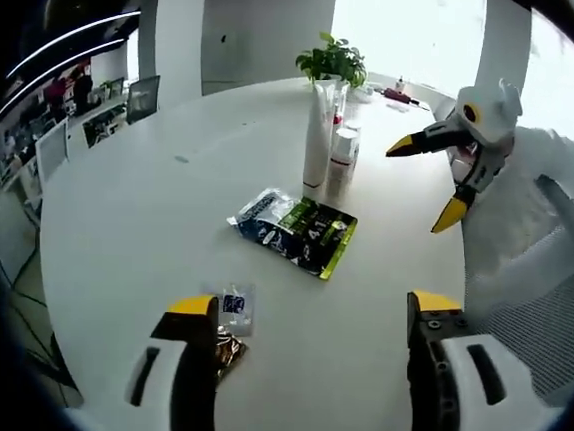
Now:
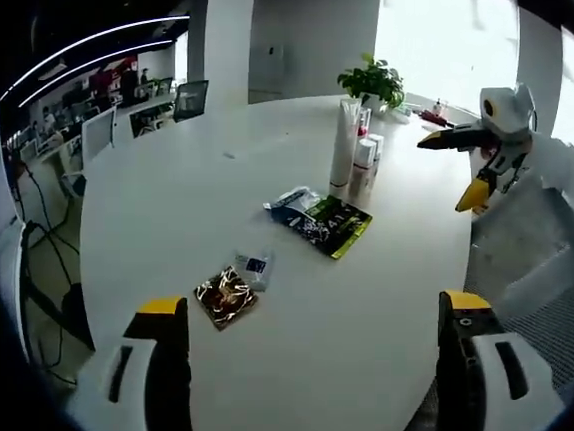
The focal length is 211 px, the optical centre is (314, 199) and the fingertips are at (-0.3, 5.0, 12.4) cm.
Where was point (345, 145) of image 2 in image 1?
[320, 138]
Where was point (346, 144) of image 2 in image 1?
[321, 136]
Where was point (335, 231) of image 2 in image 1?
[318, 243]
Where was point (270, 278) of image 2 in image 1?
[254, 317]
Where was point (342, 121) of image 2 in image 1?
[316, 109]
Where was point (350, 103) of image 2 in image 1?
[325, 87]
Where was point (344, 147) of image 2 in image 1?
[318, 140]
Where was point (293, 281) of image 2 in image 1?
[281, 317]
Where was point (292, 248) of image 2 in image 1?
[272, 272]
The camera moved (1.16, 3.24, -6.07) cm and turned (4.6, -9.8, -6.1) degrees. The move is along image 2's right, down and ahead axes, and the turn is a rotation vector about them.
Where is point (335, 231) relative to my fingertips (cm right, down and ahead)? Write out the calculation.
In image 1: (318, 243)
Lens distortion: small
With the camera's turn undone = (318, 243) rotated by (-4.6, 9.8, 6.1) degrees = (349, 264)
Shift in y = 264 - 231 = 33 px
Pixels from centre = 264 - 199 = 65 px
Depth = (focal length · move down - pixels from centre · move ahead) / shift = (211 · 3.24 - 65 · (-6.07)) / 33 = (683.64 - (-394.55)) / 33 = 1078.19 / 33 = 32.7 cm
Right of the camera = (x - centre x) · depth / focal length = (335 - 314) · 32.7 / 211 = 3.3 cm
Down from the camera = (y - centre y) · depth / focal length = (231 - 199) · 32.7 / 211 = 5.0 cm
Offset = (right, down, depth) - fingertips = (3.3, 5.0, 32.7) - (-0.3, 5.0, 12.4) = (3.6, 0.0, 20.3) cm
If I closed now, would that point be between the fingertips? no
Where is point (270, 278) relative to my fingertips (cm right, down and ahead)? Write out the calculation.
In image 1: (254, 317)
Lens distortion: too large to triangulate
Estimated depth ≈ 24.9 cm
Right of the camera ≈ -5.6 cm
Down from the camera ≈ 9.9 cm
Offset = (right, down, depth) - fingertips = (-5.6, 9.9, 24.9) - (-0.3, 5.0, 12.4) = (-5.3, 4.9, 12.5) cm
If I closed now, would that point be between the fingertips? no
